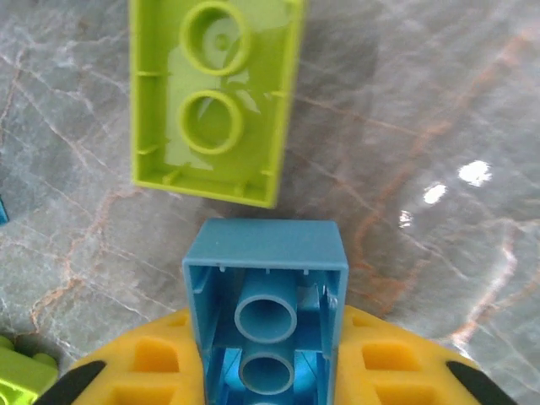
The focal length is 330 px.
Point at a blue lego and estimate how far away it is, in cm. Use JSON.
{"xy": [265, 278], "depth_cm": 7.4}
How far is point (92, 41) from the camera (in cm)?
7.7
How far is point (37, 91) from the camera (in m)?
0.083
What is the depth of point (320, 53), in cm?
7.3
